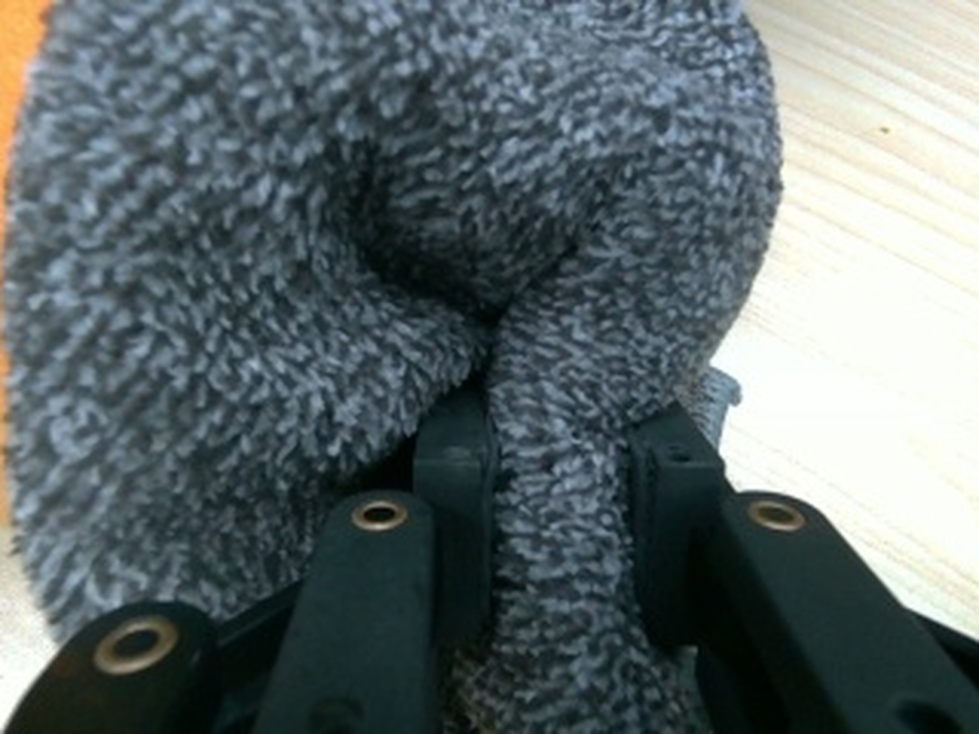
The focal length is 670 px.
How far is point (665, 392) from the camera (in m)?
0.085
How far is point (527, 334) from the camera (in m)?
0.084
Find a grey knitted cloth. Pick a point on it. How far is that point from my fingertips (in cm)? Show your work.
Where the fingertips would meet: at (531, 405), depth ~ 11.2 cm
Grey knitted cloth: at (359, 200), depth ~ 7.5 cm
Forward = object depth - fingertip depth = 7.5 - 11.2 = -3.7 cm
Right of the fingertips ~ -2.2 cm
Down from the fingertips ~ -2.5 cm
Distance = sqrt(forward**2 + right**2 + down**2) = sqrt((-3.7)**2 + (-2.2)**2 + (-2.5)**2) = 5.0 cm
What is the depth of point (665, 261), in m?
0.081
